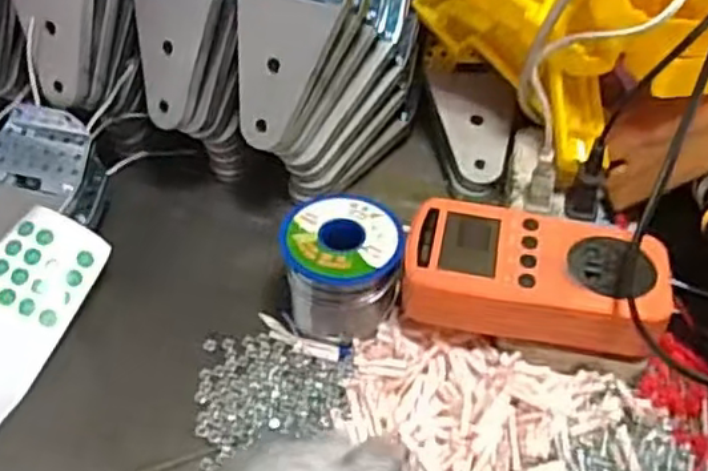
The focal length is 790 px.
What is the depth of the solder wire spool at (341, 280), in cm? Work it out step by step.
Edge pixels: (341, 194), (341, 348)
Actual span ≈ 8.6 cm
Span in the image = 348 − 194 = 154 px
Distance = focal length × actual span ÷ span in the image = 790 × 8.6 ÷ 154 = 44.1 cm
